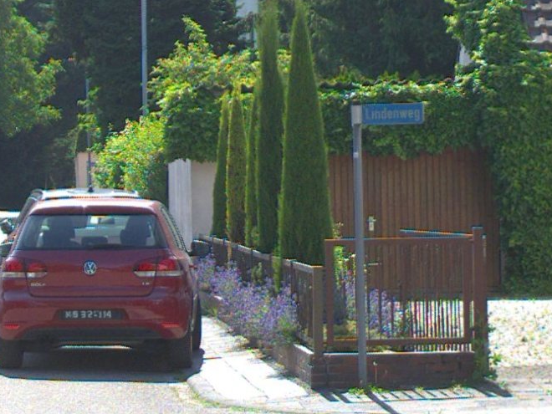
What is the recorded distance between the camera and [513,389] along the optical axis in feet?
70.3

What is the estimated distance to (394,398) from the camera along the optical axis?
825 inches

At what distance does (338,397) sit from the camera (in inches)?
831

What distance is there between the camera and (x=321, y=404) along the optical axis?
20.7 meters

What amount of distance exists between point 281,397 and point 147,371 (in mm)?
3308

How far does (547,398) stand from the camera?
20.7 meters

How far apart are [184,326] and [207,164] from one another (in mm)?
14864

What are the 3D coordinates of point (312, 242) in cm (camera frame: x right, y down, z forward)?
(32, 31, 2465)

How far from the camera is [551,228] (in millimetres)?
36408

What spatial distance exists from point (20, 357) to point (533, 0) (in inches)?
500

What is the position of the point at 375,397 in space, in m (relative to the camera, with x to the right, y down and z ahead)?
(0.73, 1.39, 21.02)

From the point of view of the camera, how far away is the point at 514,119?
118 feet

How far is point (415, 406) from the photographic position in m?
20.3

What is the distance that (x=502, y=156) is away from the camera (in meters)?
37.3

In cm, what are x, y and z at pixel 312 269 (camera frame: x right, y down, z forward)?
(31, 53, 2448)

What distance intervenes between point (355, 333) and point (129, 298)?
325 centimetres
